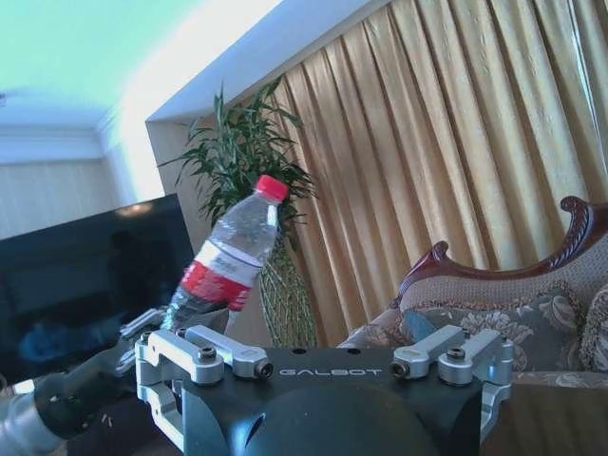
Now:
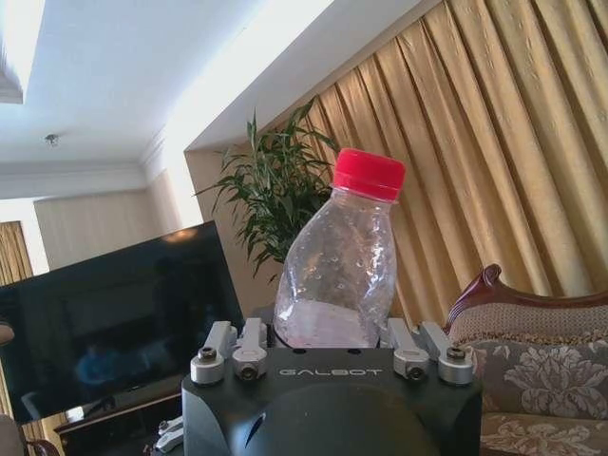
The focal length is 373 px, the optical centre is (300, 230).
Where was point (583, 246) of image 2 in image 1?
[518, 227]
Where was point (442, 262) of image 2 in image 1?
[395, 240]
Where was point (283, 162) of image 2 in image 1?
[248, 138]
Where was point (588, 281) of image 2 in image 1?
[519, 257]
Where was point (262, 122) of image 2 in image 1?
[229, 96]
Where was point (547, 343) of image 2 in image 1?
[483, 309]
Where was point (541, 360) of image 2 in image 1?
[477, 323]
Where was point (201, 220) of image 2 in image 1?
[163, 193]
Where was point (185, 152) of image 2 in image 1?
[147, 122]
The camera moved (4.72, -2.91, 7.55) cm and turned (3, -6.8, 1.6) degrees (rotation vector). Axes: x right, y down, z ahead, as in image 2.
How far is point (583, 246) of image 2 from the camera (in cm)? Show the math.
Match in image 1: (518, 227)
Lens distortion: small
Without the rotation = (518, 227) rotated by (-3, 6.8, -1.6) degrees = (582, 240)
Shift in y = 240 - 246 = -6 px, too small to triangulate
Depth ≈ 182.7 cm
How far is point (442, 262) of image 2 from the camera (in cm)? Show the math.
Match in image 1: (395, 240)
Lens distortion: small
Without the rotation = (395, 240) rotated by (-3, 6.8, -1.6) degrees = (445, 257)
Shift in y = 257 - 262 = -5 px, too small to triangulate
Depth ≈ 239.2 cm
